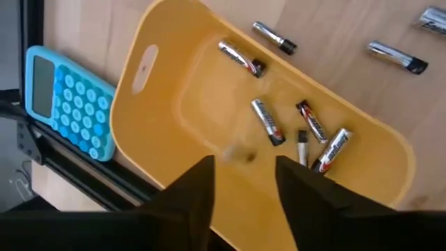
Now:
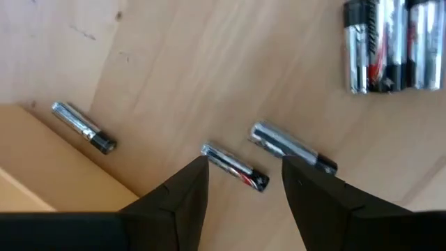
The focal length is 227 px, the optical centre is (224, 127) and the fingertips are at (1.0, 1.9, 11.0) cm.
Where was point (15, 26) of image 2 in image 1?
out of view
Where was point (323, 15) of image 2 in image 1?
out of view
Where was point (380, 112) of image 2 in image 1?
out of view
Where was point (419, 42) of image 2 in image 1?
out of view
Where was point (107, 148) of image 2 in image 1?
[292, 50]
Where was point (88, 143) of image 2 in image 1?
[278, 48]
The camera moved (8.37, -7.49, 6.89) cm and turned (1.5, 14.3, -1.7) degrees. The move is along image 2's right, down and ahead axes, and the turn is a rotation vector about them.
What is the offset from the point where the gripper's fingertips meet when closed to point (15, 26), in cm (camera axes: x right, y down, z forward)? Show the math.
Match in image 1: out of view, so can't triangulate
Estimated depth ≈ 13.7 cm
Right of the camera ≈ -12.8 cm
Down from the camera ≈ -6.2 cm
From the fingertips = (right, down, depth) - fingertips = (-12.8, -6.2, 13.7) - (1.0, 1.9, 11.0) = (-13.8, -8.1, 2.7) cm
Is that point where the fingertips would close? no
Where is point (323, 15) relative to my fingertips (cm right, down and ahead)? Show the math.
Match in image 1: out of view, so can't triangulate
Estimated depth ≈ 11.2 cm
Right of the camera = (x - centre x) × depth / focal length = (323 - 224) × 11.2 / 227 = 4.9 cm
Down from the camera = (y - centre y) × depth / focal length = (15 - 127) × 11.2 / 227 = -5.5 cm
From the fingertips = (right, down, depth) - fingertips = (4.9, -5.5, 11.2) - (1.0, 1.9, 11.0) = (3.9, -7.4, 0.2) cm
Is that point where the fingertips would close? no
